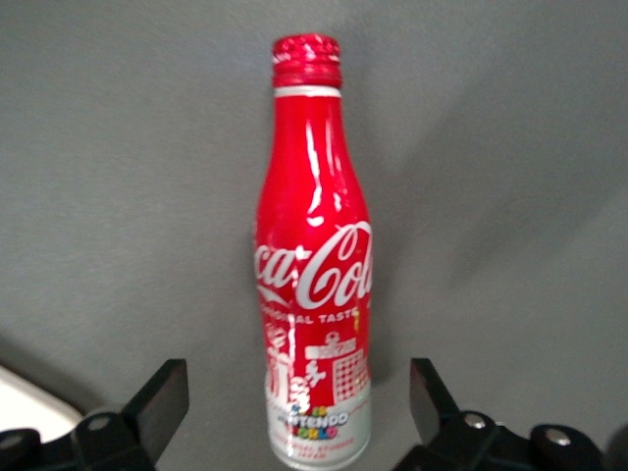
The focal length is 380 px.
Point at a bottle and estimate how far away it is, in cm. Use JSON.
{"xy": [314, 254], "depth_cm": 13.7}
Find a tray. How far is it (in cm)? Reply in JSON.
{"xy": [20, 394], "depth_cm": 18.5}
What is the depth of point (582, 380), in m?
0.226
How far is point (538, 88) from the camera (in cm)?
18.4
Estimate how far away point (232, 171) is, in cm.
17.7
